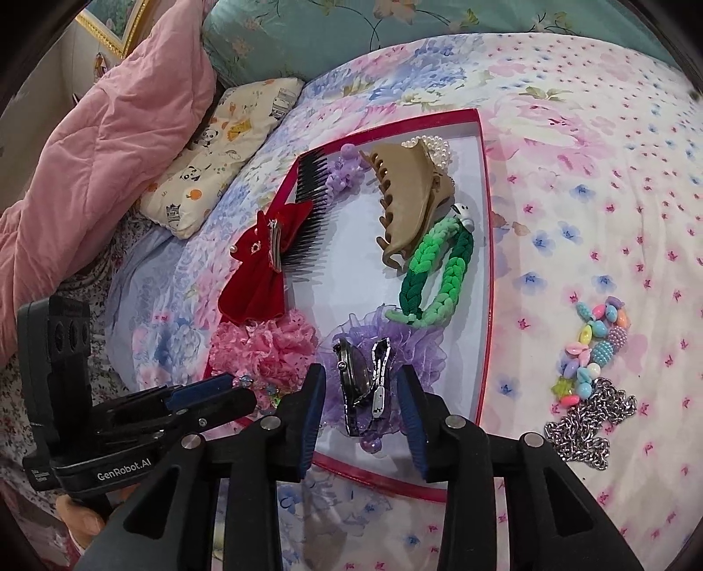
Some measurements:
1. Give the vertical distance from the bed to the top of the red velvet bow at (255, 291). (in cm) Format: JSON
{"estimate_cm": 5.1}
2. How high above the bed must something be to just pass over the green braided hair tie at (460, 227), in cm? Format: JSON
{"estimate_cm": 2.9}
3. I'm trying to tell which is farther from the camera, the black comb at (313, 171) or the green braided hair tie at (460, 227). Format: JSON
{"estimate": "black comb"}
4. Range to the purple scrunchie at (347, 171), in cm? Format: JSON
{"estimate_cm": 23.4}
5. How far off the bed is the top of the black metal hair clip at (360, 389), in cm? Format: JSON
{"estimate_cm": 4.1}
